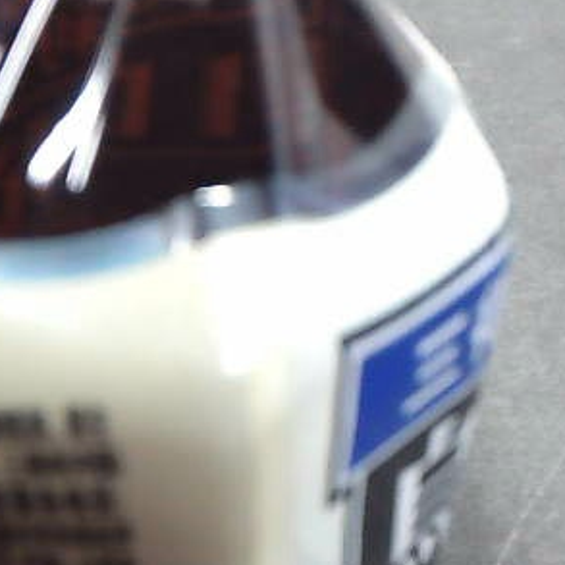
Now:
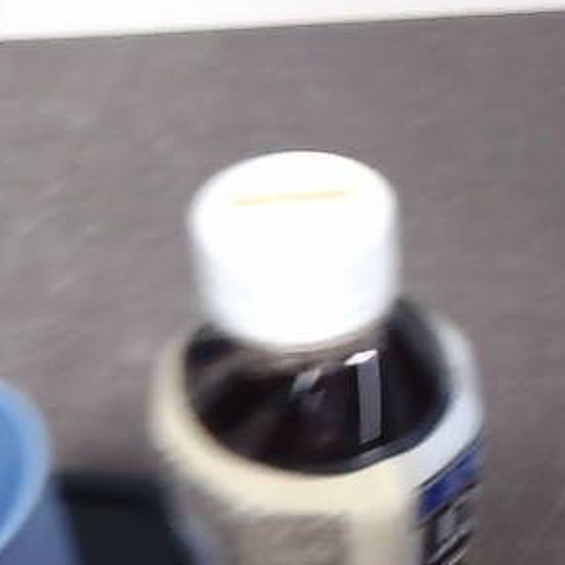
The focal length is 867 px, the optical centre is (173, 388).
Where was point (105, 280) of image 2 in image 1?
out of view
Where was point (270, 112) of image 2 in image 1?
hidden
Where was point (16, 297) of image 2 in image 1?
out of view
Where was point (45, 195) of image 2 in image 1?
out of view
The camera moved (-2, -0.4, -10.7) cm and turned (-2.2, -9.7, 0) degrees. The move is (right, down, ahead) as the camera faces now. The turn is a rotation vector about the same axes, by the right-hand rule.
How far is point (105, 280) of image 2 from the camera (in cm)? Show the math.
In image 1: out of view, so can't triangulate
Estimated depth ≈ 45.0 cm
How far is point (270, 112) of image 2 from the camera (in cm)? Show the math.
In image 1: hidden, so can't triangulate
Estimated depth ≈ 53.8 cm
